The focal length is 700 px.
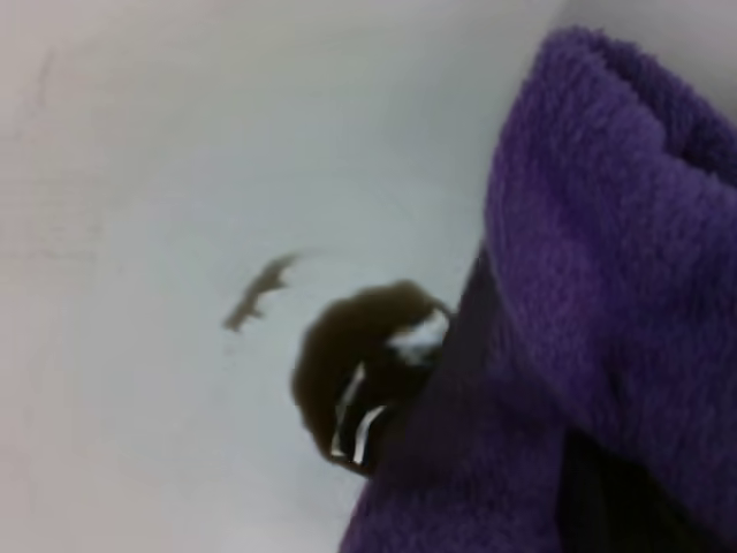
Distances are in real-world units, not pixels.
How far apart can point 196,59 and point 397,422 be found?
91mm

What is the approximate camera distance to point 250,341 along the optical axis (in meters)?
0.158

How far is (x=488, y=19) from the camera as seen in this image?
146 millimetres

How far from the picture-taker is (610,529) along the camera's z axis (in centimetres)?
9.1

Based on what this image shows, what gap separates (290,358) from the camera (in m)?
0.156

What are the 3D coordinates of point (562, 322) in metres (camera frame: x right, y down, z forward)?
(0.035, 0.007, 0.123)

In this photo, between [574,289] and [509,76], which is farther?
[509,76]

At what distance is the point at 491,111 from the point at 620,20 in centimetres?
3.0

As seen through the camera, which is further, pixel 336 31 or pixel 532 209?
pixel 336 31

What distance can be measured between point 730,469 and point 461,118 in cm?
8.3

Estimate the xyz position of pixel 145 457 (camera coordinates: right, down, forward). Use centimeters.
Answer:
(-5.0, 4.1, 16.4)

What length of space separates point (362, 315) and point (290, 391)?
0.079 feet

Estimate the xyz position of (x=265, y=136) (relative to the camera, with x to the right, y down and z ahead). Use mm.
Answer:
(-21, -32, 155)

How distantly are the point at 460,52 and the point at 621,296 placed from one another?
0.205ft

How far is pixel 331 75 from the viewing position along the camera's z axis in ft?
0.498

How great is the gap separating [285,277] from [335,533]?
0.191ft

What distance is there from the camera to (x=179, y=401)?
161 mm

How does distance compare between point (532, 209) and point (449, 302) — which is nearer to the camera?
point (532, 209)

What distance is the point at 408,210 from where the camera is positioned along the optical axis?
5.90 inches

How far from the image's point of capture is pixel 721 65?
13.9 centimetres

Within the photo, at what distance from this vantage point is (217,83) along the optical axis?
0.511 ft
